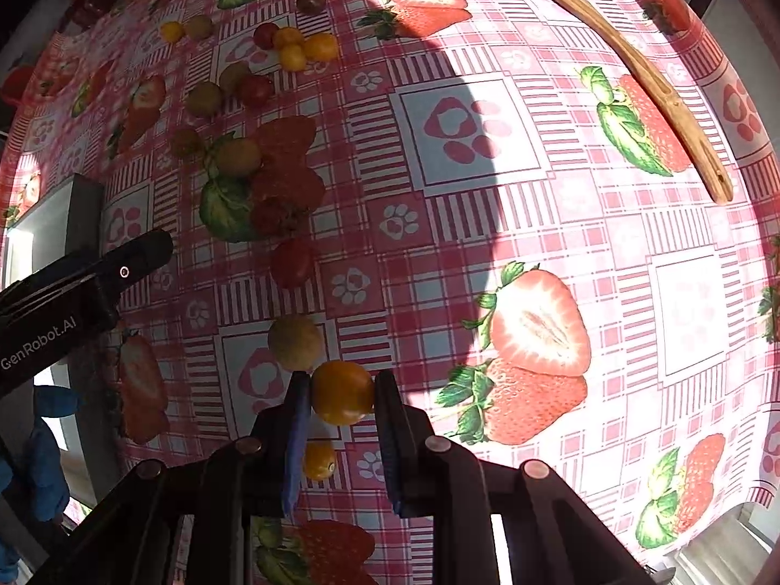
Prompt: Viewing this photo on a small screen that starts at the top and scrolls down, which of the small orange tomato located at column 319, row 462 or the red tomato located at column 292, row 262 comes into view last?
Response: the small orange tomato

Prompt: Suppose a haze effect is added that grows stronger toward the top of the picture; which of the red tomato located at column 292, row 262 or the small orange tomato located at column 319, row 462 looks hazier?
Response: the red tomato

